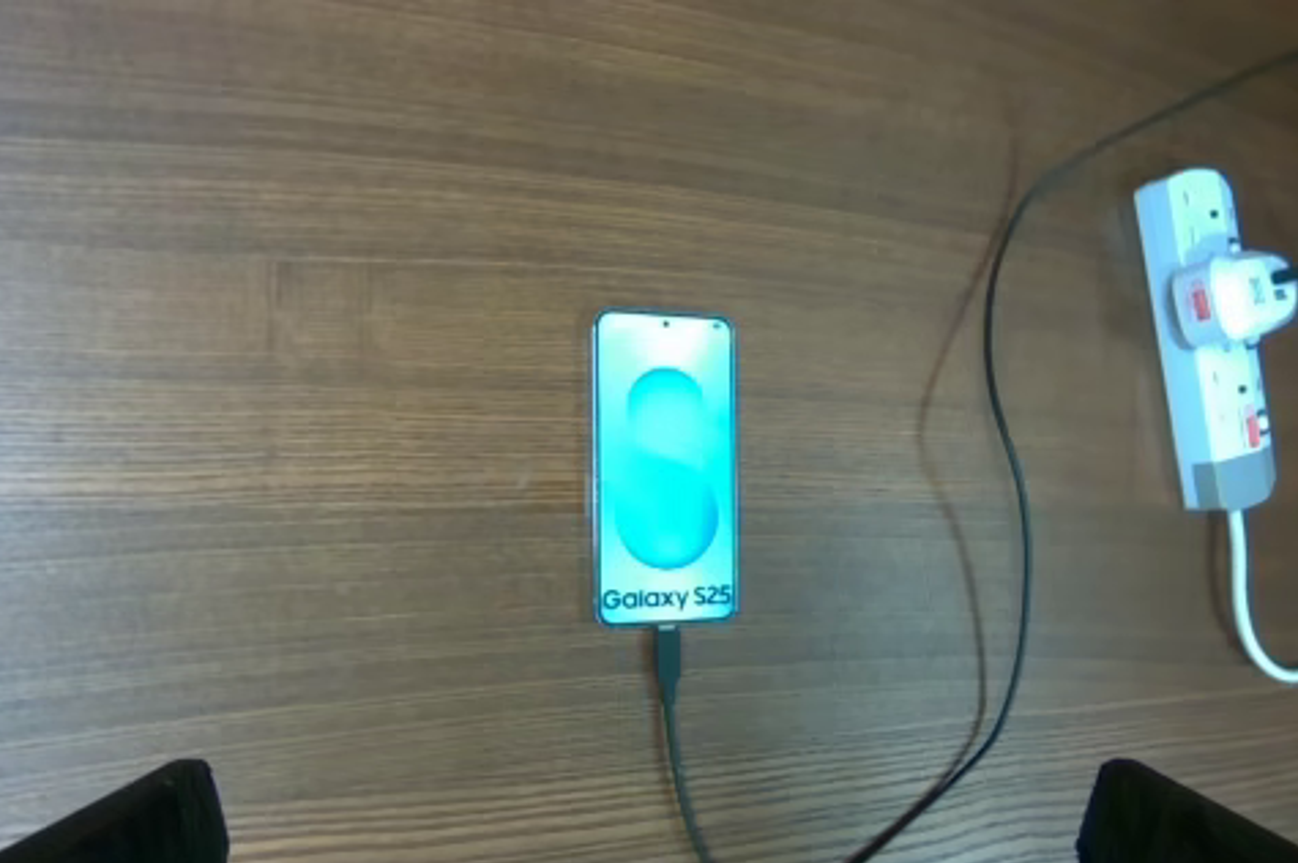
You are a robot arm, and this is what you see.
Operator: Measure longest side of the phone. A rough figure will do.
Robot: That's around 145 millimeters.
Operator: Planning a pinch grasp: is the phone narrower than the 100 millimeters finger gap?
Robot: Yes
